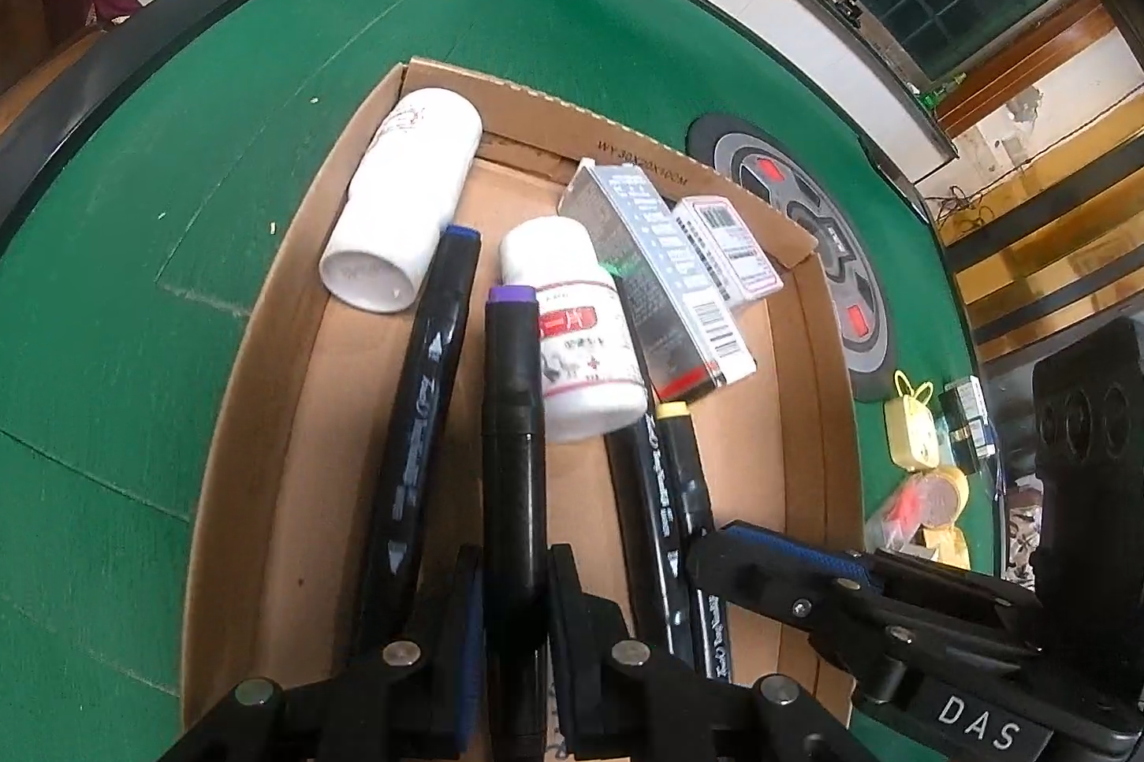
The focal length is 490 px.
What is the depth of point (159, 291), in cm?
10.4
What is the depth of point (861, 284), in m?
0.262
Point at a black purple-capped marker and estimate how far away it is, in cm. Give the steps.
Pixel: (512, 453)
Opposite edges: (483, 557), (546, 556)
Span in pixels = sqrt((546 - 483)^2 + (557 - 556)^2) = 63 px
Physical span: about 1.2 cm
Depth = focal length * physical span / span in pixels = 490 * 1.2 / 63 = 9.3 cm
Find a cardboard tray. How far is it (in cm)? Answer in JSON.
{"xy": [256, 499], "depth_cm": 9.3}
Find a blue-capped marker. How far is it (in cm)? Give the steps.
Pixel: (431, 406)
Opposite edges: (387, 437), (435, 446)
Span in pixels = sqrt((435 - 387)^2 + (446 - 437)^2) = 49 px
Physical span: about 1.1 cm
Depth = focal length * physical span / span in pixels = 490 * 1.1 / 49 = 11.0 cm
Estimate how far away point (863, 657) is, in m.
0.080
